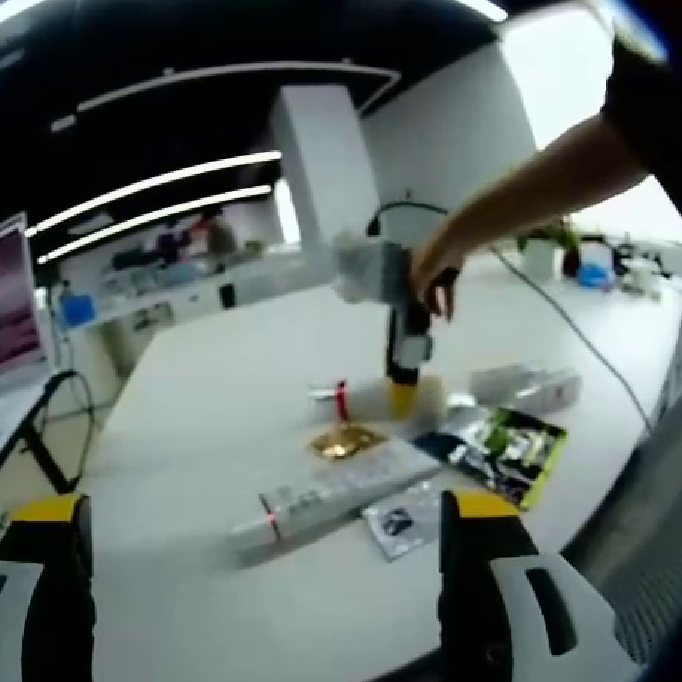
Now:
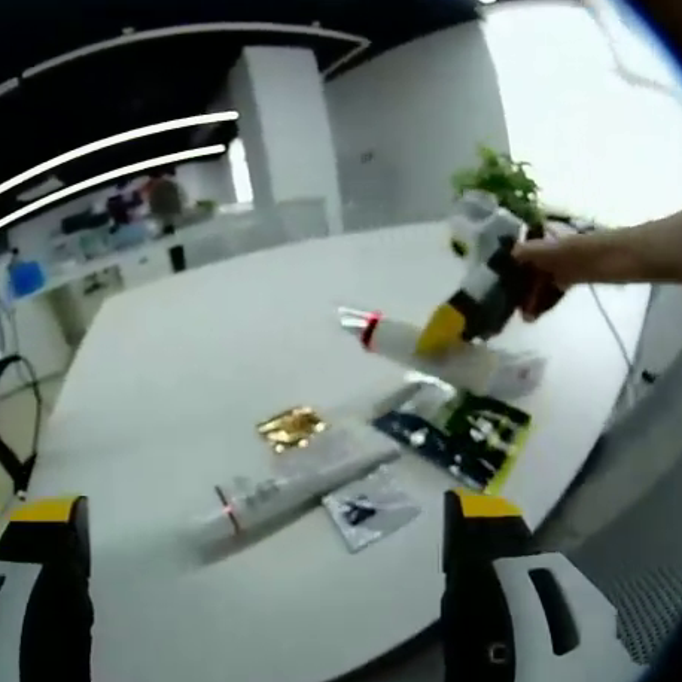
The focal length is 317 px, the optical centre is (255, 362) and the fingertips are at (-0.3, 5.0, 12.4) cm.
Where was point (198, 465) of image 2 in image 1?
[245, 478]
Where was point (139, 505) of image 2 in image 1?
[183, 514]
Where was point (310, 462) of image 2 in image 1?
[352, 476]
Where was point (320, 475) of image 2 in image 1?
[361, 489]
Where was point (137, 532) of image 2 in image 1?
[179, 538]
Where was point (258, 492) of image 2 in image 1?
[301, 502]
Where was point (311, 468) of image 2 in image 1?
[353, 482]
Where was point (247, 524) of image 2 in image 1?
[289, 532]
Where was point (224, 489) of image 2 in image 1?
[268, 498]
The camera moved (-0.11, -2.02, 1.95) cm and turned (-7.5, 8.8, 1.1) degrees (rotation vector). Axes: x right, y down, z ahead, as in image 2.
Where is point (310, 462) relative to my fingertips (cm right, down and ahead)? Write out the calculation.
Match in image 1: (352, 476)
Lens distortion: too large to triangulate
Estimated depth ≈ 24.4 cm
Right of the camera ≈ 4.5 cm
Down from the camera ≈ 8.1 cm
From the fingertips = (right, down, depth) − fingertips = (4.5, 8.1, 24.4) − (-0.3, 5.0, 12.4) = (4.8, 3.1, 12.0) cm
Between the fingers? no
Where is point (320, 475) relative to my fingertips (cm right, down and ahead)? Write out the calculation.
Match in image 1: (361, 489)
Lens distortion: too large to triangulate
Estimated depth ≈ 23.1 cm
Right of the camera ≈ 5.1 cm
Down from the camera ≈ 8.8 cm
From the fingertips = (right, down, depth) − fingertips = (5.1, 8.8, 23.1) − (-0.3, 5.0, 12.4) = (5.4, 3.8, 10.7) cm
Between the fingers? no
